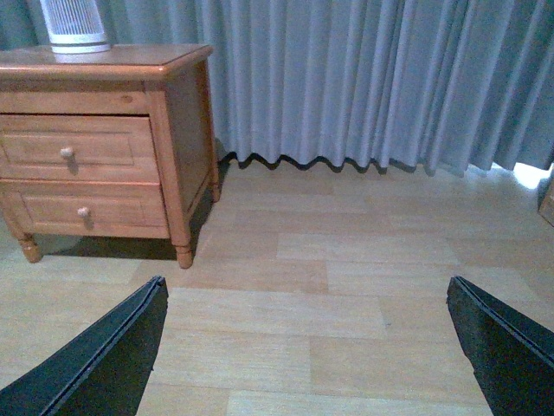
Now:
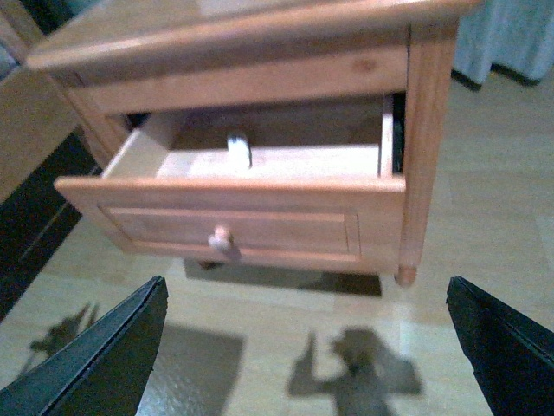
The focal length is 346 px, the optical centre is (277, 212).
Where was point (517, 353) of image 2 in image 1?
on the gripper
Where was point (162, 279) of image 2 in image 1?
on the gripper
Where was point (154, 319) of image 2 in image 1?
on the gripper
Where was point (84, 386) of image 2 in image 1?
on the gripper
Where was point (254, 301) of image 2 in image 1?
hidden
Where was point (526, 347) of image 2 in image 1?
on the gripper
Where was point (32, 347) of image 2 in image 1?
out of view
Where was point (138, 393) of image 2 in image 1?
on the gripper
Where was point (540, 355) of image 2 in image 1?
on the gripper
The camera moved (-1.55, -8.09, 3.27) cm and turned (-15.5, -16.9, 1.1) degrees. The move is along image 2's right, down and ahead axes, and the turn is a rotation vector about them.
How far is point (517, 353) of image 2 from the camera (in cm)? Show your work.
Match in image 1: it moves with the camera, so can't triangulate
Depth by eye ≈ 7.5 cm
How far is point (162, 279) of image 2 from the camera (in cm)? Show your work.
Match in image 1: it moves with the camera, so can't triangulate
Depth by eye ≈ 9.9 cm
